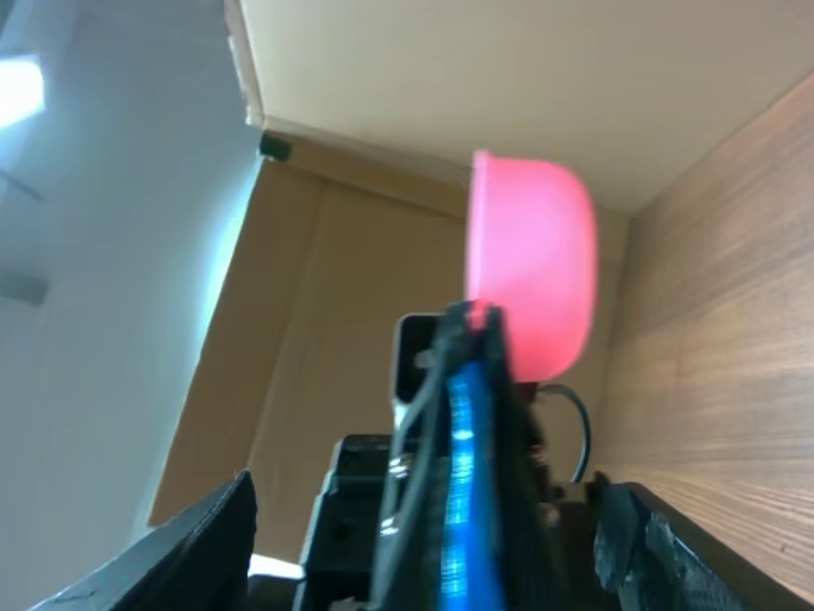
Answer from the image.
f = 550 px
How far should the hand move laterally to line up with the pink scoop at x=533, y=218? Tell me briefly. Maybe 1.0 inches right.
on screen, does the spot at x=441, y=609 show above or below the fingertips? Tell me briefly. In the photo, the spot at x=441, y=609 is below the fingertips.
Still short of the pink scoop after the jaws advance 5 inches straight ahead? no
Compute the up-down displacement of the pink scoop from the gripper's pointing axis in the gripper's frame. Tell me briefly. Should be 1.2 inches up.
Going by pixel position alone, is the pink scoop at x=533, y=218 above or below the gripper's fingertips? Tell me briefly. The pink scoop at x=533, y=218 appears above the gripper's fingertips in the photo.
